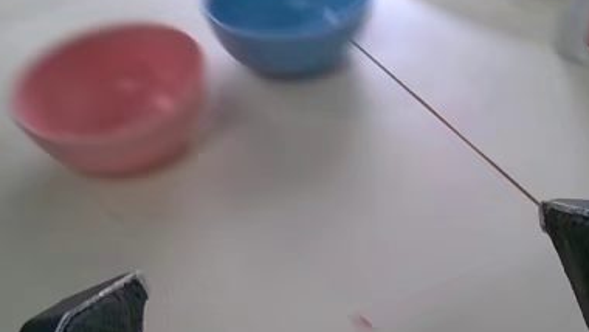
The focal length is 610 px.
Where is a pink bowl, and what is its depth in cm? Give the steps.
Location: (109, 103)
Opposite edges: (13, 100), (202, 100)
Apparent size = 202 - 13 = 189 px
Actual size ≈ 13.1 cm
Distance = focal length · actual size / apparent size = 610 · 13.1 / 189 = 42.3 cm
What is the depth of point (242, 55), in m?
0.443
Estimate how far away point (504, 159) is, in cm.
39.6
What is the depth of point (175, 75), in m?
0.449
